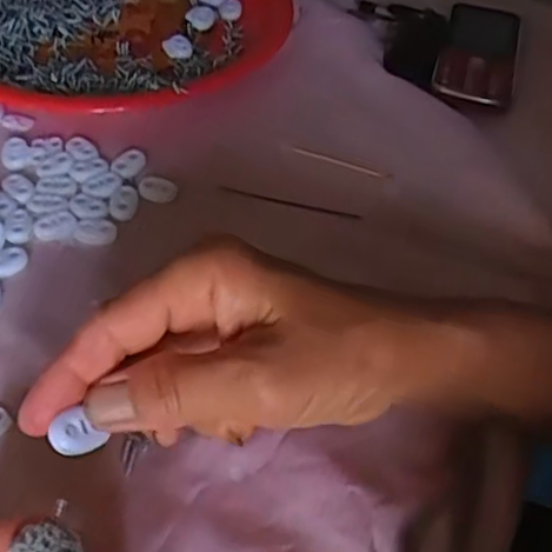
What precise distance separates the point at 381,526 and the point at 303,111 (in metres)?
0.267

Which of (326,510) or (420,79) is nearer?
(326,510)

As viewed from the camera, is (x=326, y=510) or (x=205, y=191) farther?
(x=205, y=191)

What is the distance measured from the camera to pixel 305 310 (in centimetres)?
24.2

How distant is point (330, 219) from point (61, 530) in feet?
0.783

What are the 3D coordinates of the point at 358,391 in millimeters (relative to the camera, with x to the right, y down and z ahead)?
(27, 37, 240)

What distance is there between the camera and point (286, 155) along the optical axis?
1.427 ft

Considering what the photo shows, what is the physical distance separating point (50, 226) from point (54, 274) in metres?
0.033

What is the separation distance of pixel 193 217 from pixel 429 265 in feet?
0.424

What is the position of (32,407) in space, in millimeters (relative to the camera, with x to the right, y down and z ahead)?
(-80, 43, 239)

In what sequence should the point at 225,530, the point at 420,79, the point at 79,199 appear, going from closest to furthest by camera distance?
the point at 225,530 → the point at 79,199 → the point at 420,79

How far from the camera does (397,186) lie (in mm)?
430

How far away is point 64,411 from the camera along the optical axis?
24.0cm

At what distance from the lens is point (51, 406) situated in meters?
0.240

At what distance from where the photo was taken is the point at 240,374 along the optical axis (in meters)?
0.231

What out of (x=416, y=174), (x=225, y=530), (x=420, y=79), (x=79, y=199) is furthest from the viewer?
(x=420, y=79)

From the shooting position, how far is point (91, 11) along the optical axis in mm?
518

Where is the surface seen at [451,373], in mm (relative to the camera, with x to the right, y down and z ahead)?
(61, 34, 260)

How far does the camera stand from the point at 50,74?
1.491ft

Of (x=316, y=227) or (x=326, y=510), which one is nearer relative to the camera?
(x=326, y=510)

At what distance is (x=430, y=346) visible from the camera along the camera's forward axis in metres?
0.252

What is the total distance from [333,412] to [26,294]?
0.586 feet

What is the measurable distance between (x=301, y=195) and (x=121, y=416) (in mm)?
206
